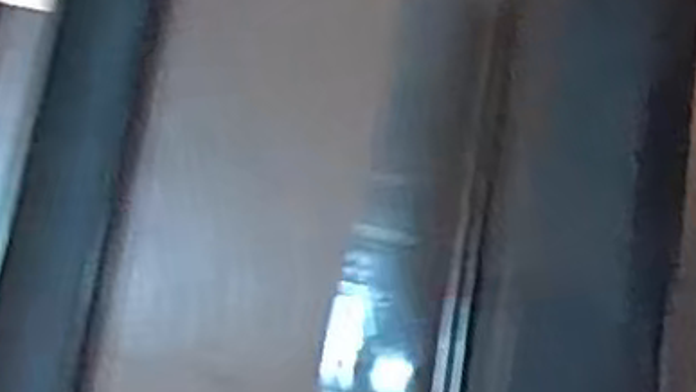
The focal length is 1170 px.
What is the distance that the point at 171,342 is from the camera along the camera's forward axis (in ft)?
1.430

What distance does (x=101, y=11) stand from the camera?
0.453 m

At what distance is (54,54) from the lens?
445mm

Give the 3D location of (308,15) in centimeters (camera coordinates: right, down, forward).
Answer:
(-1.6, -7.3, 47.3)

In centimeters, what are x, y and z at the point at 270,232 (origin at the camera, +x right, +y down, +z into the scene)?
(-3.0, 1.4, 45.6)

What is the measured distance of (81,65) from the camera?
1.470ft

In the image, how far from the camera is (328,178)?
0.464m

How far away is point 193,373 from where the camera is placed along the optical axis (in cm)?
43.4

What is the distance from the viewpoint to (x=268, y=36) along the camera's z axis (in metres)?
0.470

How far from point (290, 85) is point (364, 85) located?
3.0cm

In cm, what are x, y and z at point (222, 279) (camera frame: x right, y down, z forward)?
(-4.9, 3.2, 44.8)

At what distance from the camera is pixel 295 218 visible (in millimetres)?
459

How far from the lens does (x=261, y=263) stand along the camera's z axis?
0.453 m
